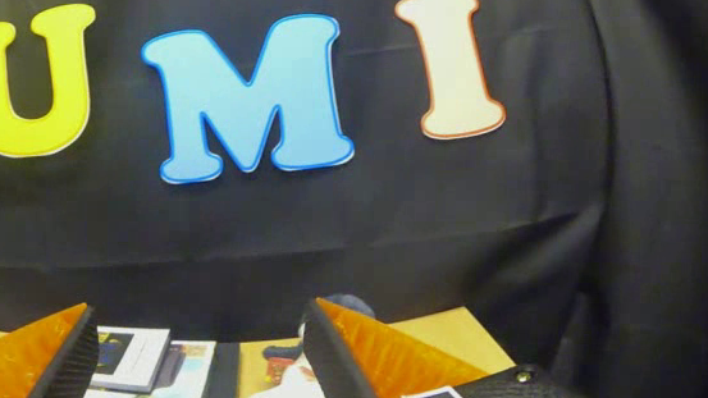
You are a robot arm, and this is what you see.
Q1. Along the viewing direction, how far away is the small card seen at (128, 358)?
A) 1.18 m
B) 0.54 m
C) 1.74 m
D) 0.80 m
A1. B

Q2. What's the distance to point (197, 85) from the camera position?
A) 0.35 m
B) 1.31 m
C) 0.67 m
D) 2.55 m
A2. C

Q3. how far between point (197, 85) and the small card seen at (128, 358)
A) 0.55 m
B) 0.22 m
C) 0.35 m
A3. A

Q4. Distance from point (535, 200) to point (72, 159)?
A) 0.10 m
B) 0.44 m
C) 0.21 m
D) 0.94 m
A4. D

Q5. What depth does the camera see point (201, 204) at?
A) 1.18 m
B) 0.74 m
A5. B

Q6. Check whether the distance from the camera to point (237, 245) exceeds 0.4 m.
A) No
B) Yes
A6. B

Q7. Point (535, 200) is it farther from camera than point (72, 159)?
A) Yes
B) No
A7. A

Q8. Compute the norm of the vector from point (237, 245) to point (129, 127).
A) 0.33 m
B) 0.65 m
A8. A

